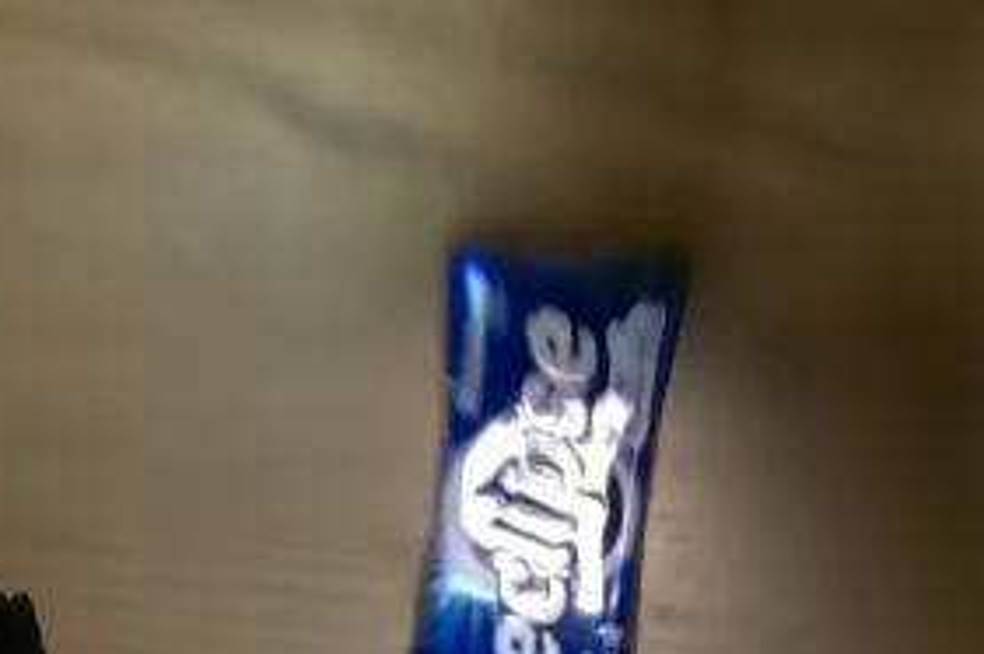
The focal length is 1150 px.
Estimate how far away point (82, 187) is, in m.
0.207
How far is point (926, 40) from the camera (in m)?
0.202
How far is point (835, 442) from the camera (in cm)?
21.0
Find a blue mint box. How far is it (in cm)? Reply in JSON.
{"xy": [565, 323], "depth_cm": 18.4}
